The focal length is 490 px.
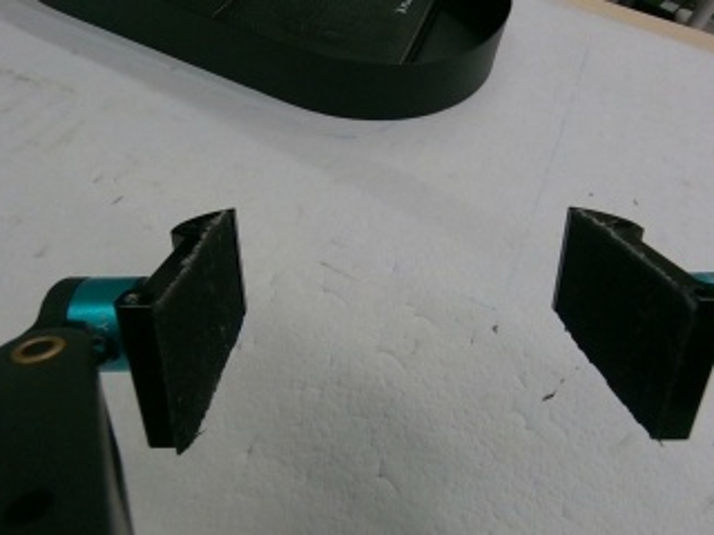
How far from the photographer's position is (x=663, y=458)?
146 millimetres

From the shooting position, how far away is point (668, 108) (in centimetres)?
25.5

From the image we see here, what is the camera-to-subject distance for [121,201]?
0.18 metres

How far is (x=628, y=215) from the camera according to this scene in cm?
20.5

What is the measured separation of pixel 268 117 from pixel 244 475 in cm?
15.4

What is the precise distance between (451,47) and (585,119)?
82 millimetres

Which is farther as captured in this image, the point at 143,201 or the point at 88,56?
the point at 88,56

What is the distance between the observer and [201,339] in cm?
8.8

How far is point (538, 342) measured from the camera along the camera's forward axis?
165mm

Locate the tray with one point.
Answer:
(335, 52)

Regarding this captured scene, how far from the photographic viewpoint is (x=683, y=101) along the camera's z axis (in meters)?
0.26

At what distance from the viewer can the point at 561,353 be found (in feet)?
0.54

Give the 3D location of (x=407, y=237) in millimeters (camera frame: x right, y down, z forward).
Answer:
(19, -12, 187)

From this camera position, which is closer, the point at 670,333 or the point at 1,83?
the point at 670,333

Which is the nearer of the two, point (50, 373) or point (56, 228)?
point (50, 373)

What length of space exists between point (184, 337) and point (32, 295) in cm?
11.1

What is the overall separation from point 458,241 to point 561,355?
5.6cm

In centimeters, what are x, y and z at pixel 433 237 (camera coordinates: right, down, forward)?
(3.0, -1.2, 18.9)
